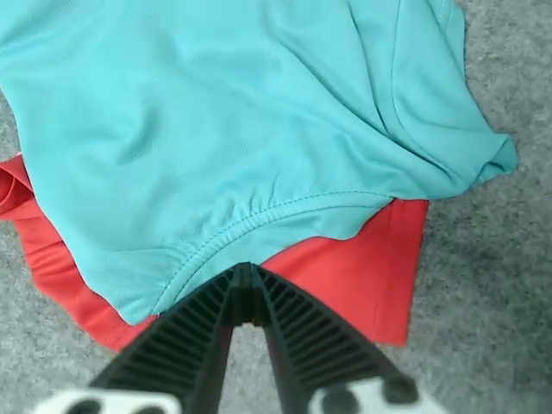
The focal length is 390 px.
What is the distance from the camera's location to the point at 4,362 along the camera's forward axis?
242 millimetres

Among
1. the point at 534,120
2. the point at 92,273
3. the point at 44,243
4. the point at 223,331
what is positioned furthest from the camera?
the point at 44,243

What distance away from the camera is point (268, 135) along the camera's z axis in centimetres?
21.4

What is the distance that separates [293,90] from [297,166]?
39 mm

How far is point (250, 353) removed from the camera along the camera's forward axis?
0.725ft

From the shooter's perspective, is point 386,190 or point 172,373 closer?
point 172,373

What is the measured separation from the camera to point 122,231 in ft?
0.643

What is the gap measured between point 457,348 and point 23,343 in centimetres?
25.5

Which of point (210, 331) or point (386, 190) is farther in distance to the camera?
point (386, 190)

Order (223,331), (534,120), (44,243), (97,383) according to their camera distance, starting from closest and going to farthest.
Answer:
(97,383), (223,331), (534,120), (44,243)

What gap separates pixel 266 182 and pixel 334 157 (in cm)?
3.9

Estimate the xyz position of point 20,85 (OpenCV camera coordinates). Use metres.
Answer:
(-0.145, -0.070, 0.222)

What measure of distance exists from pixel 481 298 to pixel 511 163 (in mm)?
72

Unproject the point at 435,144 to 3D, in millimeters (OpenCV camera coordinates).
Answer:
(79, -31, 192)

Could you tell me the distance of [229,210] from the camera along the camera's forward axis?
214 mm

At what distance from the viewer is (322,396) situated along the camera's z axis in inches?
2.93

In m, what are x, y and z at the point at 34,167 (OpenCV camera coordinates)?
(-0.124, -0.021, 0.202)

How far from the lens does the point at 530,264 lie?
0.670 ft

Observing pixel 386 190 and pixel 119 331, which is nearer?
pixel 386 190

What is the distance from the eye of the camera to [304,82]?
202 millimetres

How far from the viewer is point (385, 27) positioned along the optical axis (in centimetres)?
20.2

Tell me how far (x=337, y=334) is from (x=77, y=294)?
0.184m

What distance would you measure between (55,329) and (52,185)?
0.099 m
